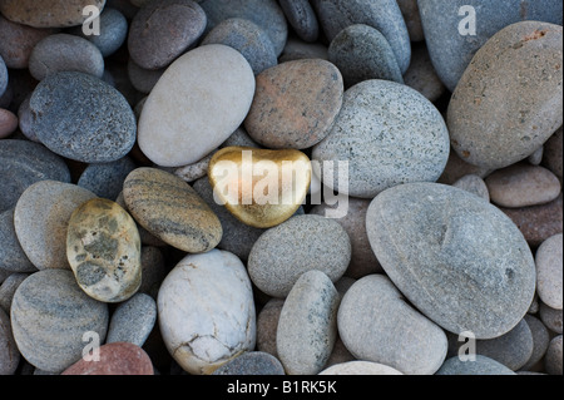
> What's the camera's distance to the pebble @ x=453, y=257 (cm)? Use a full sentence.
Along the camera's viewing axis, the pebble @ x=453, y=257 is 36.1 cm out.
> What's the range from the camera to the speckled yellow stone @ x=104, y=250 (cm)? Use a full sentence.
Seen from the camera, the speckled yellow stone @ x=104, y=250 lies at a depth of 35.8 cm.
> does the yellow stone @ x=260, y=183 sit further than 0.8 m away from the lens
No.
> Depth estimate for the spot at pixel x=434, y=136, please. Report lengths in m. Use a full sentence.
The distance from the camera to the spot at pixel x=434, y=136 is 0.399 m.
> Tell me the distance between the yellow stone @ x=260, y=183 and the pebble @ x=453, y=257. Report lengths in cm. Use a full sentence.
The Euclidean distance from the yellow stone @ x=260, y=183 to the pebble @ x=453, y=257 measures 9.3 cm.
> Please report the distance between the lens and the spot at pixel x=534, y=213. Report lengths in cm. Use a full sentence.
The camera sees the spot at pixel x=534, y=213 at a depth of 40.6 cm.
